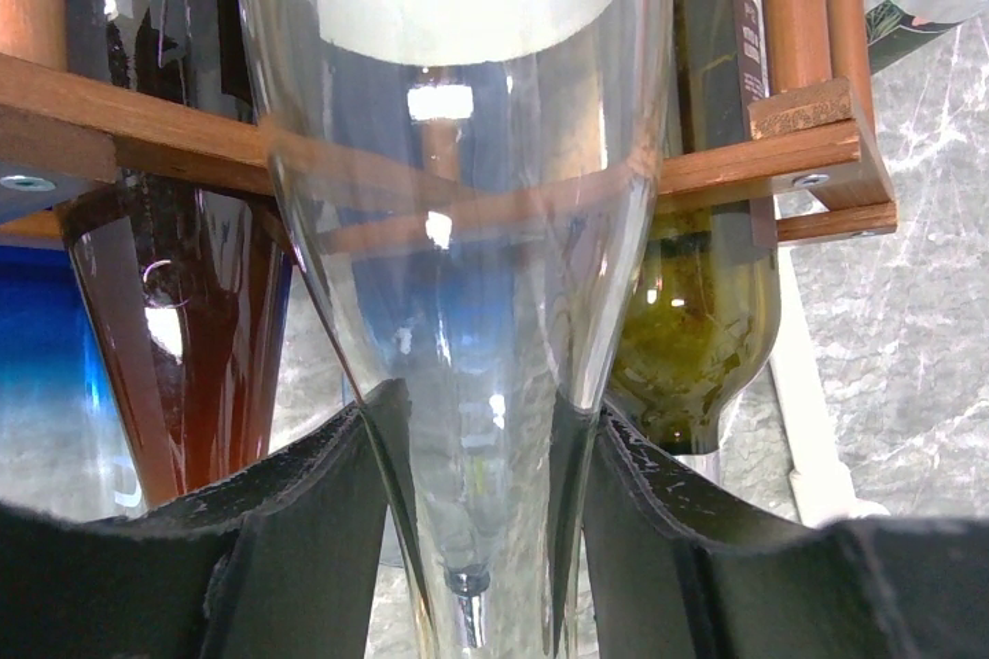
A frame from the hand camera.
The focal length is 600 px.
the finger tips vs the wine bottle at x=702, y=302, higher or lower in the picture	lower
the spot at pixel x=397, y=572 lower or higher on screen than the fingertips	lower
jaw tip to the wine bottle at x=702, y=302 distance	8 centimeters
